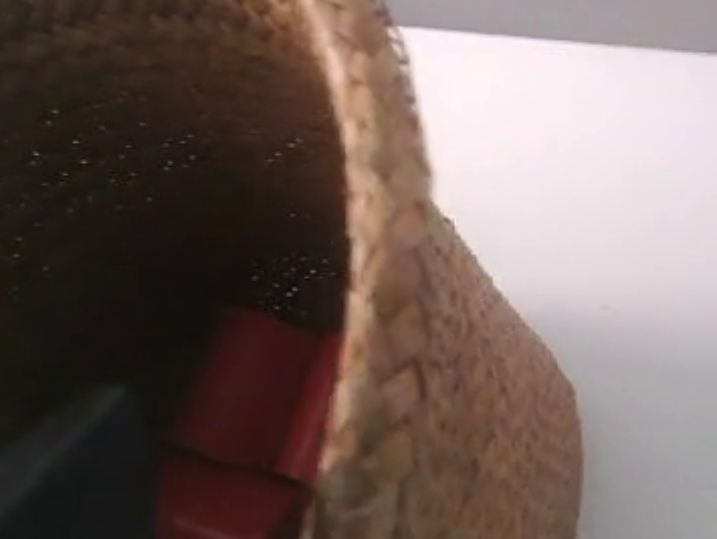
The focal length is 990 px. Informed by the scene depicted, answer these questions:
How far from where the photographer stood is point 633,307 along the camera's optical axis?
367mm

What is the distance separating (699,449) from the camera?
0.338 metres

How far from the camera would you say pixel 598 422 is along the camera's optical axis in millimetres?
355

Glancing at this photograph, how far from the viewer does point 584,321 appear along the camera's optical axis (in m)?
0.372

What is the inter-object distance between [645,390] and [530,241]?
0.251 feet

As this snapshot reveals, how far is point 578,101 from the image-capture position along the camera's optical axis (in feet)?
1.361

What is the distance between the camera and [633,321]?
0.365 meters

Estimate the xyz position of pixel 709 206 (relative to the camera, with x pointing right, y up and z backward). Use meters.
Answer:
(0.136, 0.024, -0.374)

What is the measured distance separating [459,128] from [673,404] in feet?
0.505

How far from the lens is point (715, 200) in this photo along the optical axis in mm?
374

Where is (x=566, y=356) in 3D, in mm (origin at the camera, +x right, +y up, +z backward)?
(78, -33, -370)

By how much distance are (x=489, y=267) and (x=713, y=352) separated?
92mm

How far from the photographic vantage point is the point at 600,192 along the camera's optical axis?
0.393 meters

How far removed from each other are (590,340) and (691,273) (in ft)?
0.149

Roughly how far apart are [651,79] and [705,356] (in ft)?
0.409

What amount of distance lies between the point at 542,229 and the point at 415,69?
0.109 meters

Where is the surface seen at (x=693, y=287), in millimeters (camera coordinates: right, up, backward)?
(125, -7, -362)

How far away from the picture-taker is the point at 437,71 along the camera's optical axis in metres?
0.452
